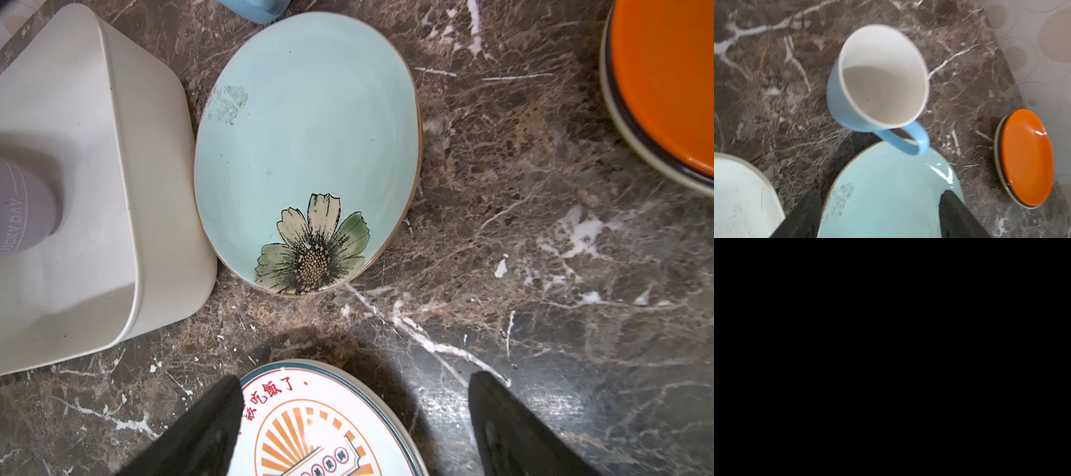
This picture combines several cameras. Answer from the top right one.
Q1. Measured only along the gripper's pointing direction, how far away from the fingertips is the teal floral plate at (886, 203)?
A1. 0.086 m

